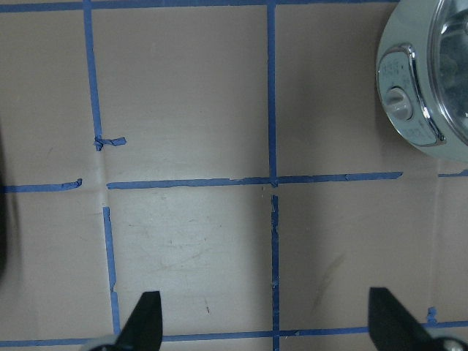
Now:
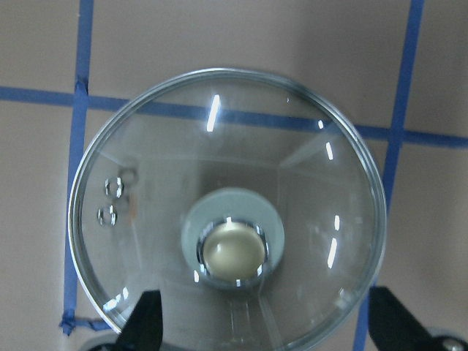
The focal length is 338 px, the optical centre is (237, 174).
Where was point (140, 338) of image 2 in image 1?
on the gripper
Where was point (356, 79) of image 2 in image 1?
out of view
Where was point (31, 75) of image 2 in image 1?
out of view
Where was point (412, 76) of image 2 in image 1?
out of view
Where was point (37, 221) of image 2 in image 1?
[72, 80]
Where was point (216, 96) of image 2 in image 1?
out of view
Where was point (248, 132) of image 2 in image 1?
[182, 10]
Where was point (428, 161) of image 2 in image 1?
[289, 13]
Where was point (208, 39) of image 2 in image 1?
out of view
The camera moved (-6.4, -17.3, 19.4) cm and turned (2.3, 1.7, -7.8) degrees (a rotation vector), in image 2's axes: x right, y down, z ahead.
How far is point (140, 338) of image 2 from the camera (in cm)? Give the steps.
Same point in image 1: it moves with the camera, so can't triangulate
Depth by eye: about 11.6 cm
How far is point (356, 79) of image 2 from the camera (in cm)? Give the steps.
Same point in image 1: out of view, so can't triangulate
Depth by eye: about 24.7 cm
